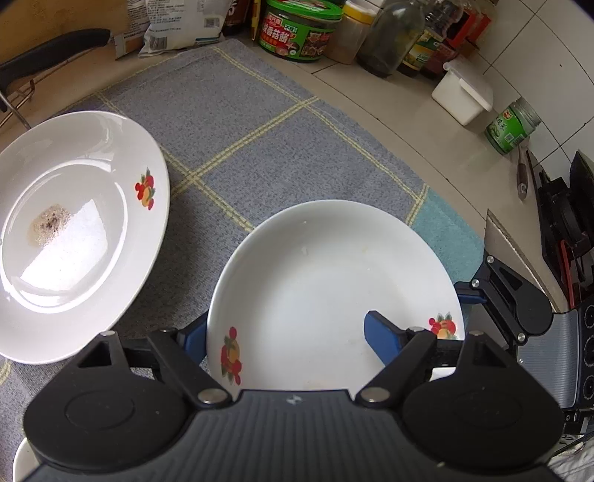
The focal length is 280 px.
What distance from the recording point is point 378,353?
0.131 m

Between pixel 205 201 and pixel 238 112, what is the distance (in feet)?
0.346

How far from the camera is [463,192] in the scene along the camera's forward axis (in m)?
0.309

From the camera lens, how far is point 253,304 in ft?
0.499

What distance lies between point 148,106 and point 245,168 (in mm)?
119

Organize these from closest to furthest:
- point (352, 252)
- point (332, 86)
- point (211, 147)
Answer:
point (352, 252)
point (211, 147)
point (332, 86)

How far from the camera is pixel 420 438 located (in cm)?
4.2

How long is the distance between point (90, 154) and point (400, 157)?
30.6cm

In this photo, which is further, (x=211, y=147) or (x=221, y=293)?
(x=211, y=147)

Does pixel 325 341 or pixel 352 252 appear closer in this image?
pixel 325 341

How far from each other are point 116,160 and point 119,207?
3.8 cm

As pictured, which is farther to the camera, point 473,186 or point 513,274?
point 473,186

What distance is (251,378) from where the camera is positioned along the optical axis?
0.444ft

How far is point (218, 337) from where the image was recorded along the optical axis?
0.125 m

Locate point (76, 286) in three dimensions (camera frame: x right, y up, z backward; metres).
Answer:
(-0.137, -0.024, -0.134)

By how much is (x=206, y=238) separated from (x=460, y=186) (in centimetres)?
31.7

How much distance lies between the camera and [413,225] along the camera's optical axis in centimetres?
24.5

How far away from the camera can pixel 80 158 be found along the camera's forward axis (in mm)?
158

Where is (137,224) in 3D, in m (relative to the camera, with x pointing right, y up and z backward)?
(-0.099, 0.015, -0.155)

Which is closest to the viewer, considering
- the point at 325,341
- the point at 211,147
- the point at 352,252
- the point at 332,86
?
the point at 325,341

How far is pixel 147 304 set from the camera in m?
0.151

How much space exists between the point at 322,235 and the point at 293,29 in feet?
0.907

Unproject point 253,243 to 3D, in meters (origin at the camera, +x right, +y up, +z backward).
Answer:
(-0.022, 0.003, -0.148)
